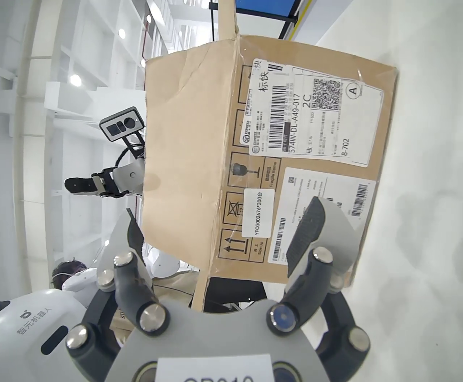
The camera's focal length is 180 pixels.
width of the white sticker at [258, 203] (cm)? It's about 3.1 centimetres across.
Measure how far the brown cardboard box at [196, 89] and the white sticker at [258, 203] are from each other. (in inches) Around 5.1 inches.
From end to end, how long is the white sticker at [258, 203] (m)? My estimate is 0.051 metres.
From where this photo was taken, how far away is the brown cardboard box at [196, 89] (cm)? Somewhere near 17.1 centimetres.
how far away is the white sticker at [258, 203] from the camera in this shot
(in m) About 0.178 metres.
